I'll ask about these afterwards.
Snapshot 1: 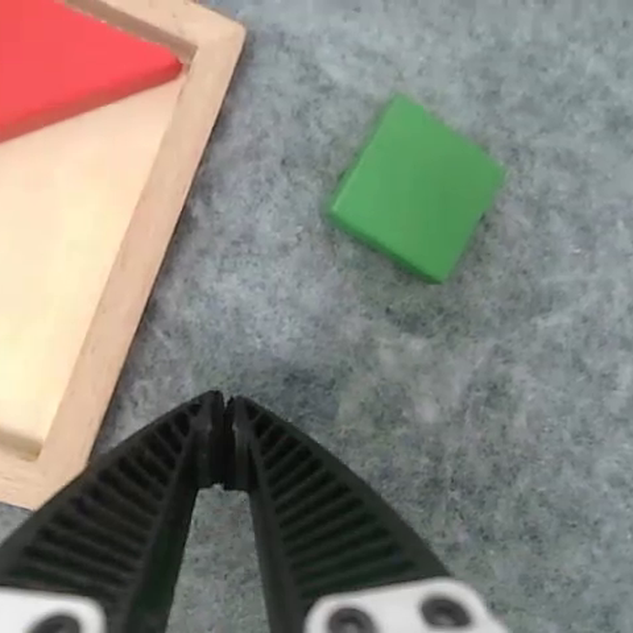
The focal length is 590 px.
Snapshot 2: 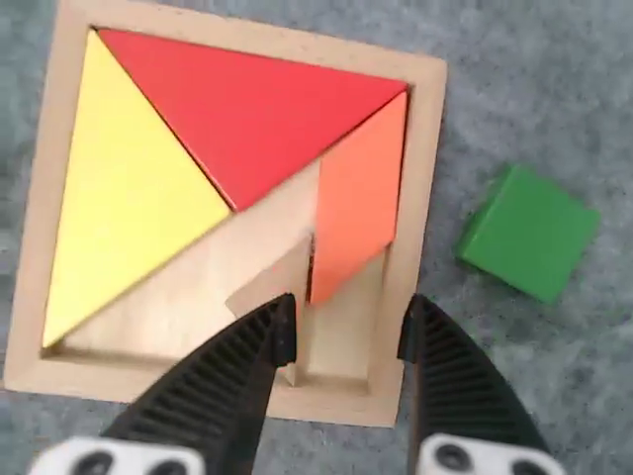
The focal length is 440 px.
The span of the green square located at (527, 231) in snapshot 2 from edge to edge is 0.038 m.
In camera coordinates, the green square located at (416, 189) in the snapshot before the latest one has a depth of 0.153 m.
